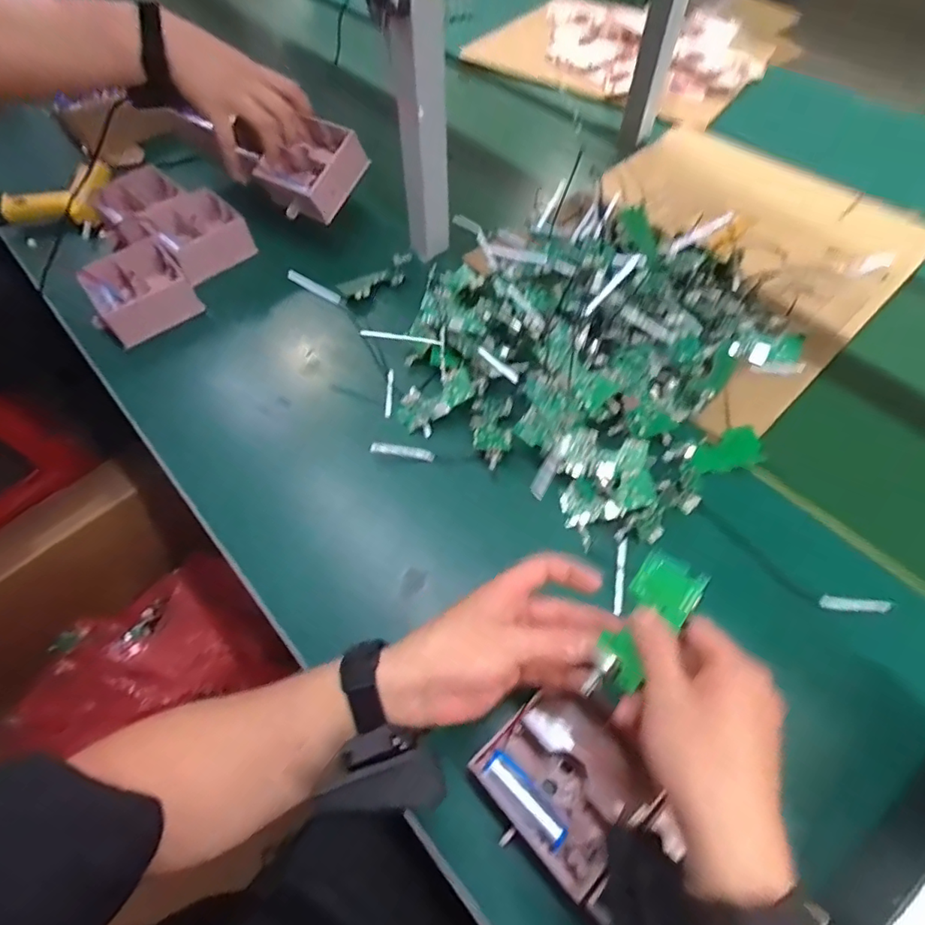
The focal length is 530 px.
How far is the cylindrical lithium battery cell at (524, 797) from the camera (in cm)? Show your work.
Edge pixels: (490, 757), (565, 841)
Real size: about 7.8 cm
Size in the image = sqrt((565 - 490)^2 + (841 - 757)^2) = 113 px
Depth = focal length * real size / size in the image = 530 * 7.8 / 113 = 36.6 cm
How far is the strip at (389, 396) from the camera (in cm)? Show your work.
Edge pixels: (391, 368), (387, 418)
Real size: about 5.5 cm
Size in the image = sqrt((391 - 387)^2 + (418 - 368)^2) = 50 px
Depth = focal length * real size / size in the image = 530 * 5.5 / 50 = 58.3 cm
